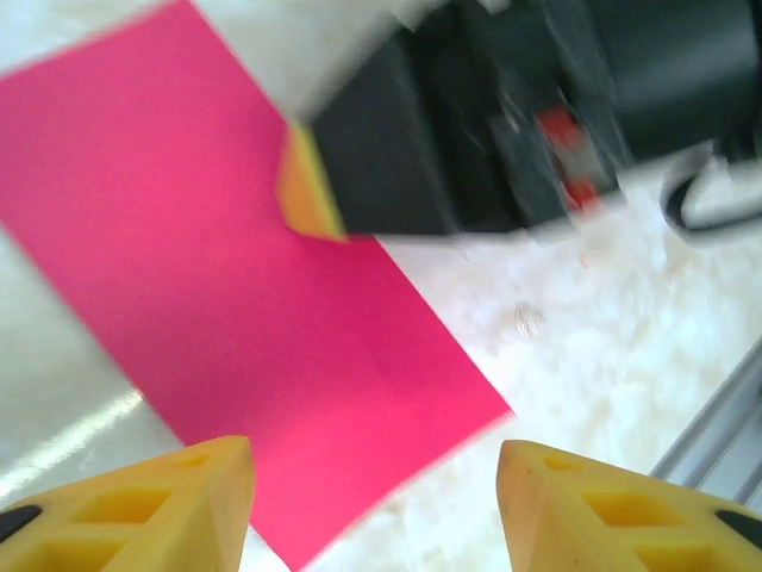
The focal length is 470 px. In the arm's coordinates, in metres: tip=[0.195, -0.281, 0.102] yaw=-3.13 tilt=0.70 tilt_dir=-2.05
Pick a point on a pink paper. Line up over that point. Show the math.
Pink paper: at (263, 333)
Going straight down, the gripper lands at: (289, 413)
Offset right in the image ≈ -0.011 m
Offset up in the image ≈ 0.030 m
Image right, in the arm's axes = (cos(yaw), sin(yaw)) = (cos(-3.13), sin(-3.13)) = (-1.000, -0.012)
Image up, in the arm's axes = (-sin(yaw), cos(yaw)) = (0.012, -1.000)
Move = offset right × image right + offset up × image up = -0.011 × (-1.000, -0.012) + 0.030 × (0.012, -1.000) = (0.011, -0.030) m
New position = tip + move = (0.195, -0.281) + (0.011, -0.030) = (0.206, -0.311) m
Length of the move = √(0.011² + (-0.030)²) = 0.032 m
Lined up before the move (within 0.02 m)? 0.032 ≥ 0.02, so no
